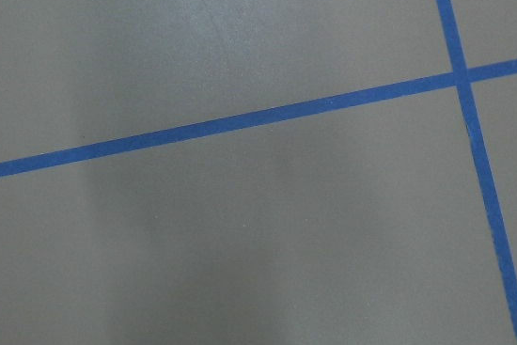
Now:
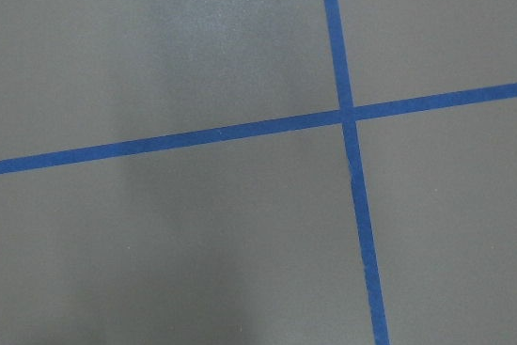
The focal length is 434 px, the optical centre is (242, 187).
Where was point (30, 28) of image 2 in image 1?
[124, 6]
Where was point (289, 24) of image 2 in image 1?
out of view
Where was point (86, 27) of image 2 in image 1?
[183, 2]
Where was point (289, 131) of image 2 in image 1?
[403, 97]
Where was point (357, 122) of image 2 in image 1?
[473, 84]
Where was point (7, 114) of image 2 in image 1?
[106, 95]
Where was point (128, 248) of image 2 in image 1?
[243, 228]
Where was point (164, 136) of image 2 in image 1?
[272, 110]
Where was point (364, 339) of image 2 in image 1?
[498, 308]
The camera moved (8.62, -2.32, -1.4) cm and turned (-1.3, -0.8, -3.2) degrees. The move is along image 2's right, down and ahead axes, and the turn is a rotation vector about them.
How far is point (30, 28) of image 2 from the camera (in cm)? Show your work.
In image 1: (124, 6)
Lens distortion: small
Without the rotation = (124, 6) rotated by (1.3, 0.8, 3.2) degrees = (140, -11)
Disparity in x = 140 - 30 = 110 px
Pixels from centre = 140 - 242 = -102 px
Depth = (focal length * move right - pixels from centre * move ahead) / disparity = (434 * 8.62 - (-102) * (-1.4)) / 110 = (3741.08 - 142.8) / 110 = 3598.28 / 110 = 32.7 cm
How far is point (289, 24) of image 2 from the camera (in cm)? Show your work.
In image 1: out of view, so can't triangulate
Depth by eye: about 31.9 cm
